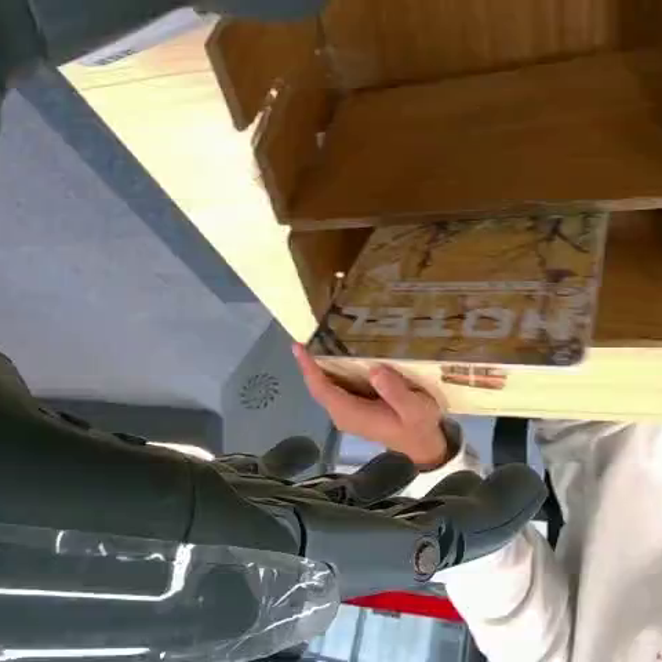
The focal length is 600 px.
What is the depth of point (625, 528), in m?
0.794
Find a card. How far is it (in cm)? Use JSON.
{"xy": [459, 290], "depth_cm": 12.1}
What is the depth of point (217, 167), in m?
0.325
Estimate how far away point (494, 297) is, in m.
0.116
